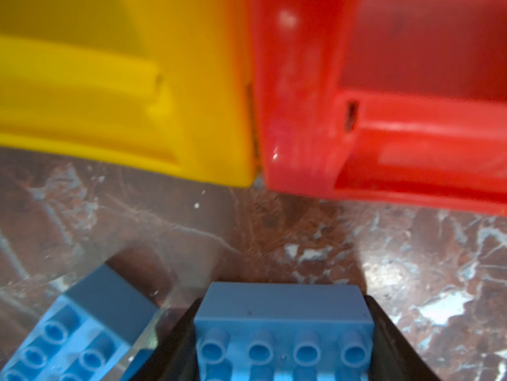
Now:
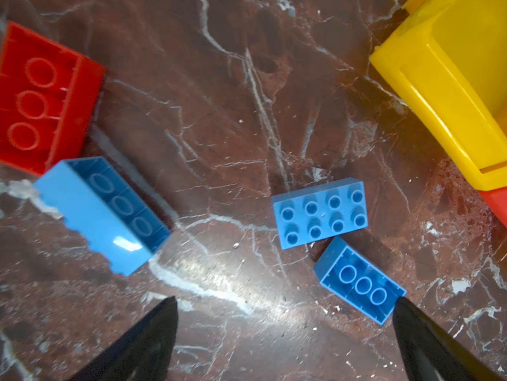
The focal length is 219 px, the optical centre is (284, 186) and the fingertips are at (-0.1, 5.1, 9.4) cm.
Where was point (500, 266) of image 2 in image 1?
out of view
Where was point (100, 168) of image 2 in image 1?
out of view
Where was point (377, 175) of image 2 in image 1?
[139, 234]
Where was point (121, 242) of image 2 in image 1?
out of view
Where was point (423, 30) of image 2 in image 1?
out of view
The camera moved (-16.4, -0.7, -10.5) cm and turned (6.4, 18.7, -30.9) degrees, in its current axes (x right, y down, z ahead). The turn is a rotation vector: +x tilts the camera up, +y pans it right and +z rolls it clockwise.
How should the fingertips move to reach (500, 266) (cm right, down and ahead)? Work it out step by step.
Same point in image 1: out of view, so can't triangulate
Estimated depth ≈ 20.8 cm
Right of the camera ≈ 20.6 cm
Down from the camera ≈ 7.1 cm
From the fingertips = (right, down, depth) - fingertips = (20.6, 7.1, 20.8) - (-0.1, 5.1, 9.4) = (20.7, 2.0, 11.4) cm
If I closed now, would that point be between the fingertips? no
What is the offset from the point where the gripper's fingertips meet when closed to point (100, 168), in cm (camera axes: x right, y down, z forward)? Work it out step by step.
Same point in image 1: out of view, so can't triangulate
Estimated depth ≈ 13.3 cm
Right of the camera = (x - centre x) * depth / focal length = (100 - 284) * 13.3 / 219 = -11.2 cm
Down from the camera = (y - centre y) * depth / focal length = (168 - 186) * 13.3 / 219 = -1.1 cm
From the fingertips = (right, down, depth) - fingertips = (-11.2, -1.1, 13.3) - (-0.1, 5.1, 9.4) = (-11.1, -6.2, 3.9) cm
If I closed now, would that point be between the fingertips? no
